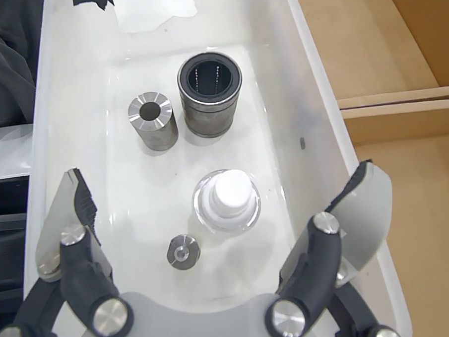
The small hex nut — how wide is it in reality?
0.9 inches.
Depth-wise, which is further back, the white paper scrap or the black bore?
The white paper scrap.
